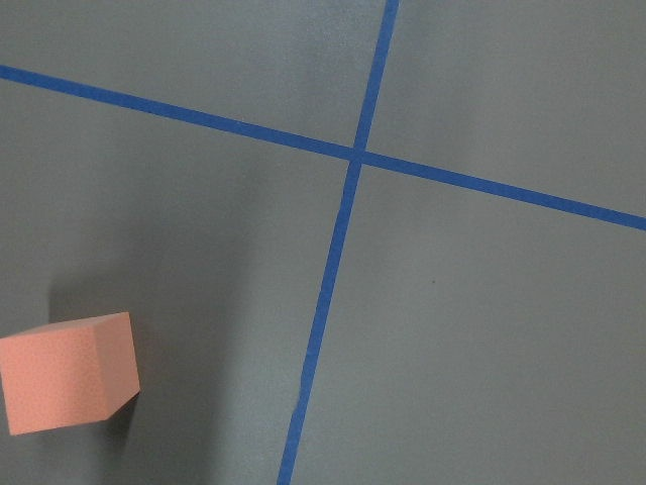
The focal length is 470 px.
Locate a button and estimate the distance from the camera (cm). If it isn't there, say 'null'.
null
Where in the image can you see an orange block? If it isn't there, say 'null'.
(x=68, y=372)
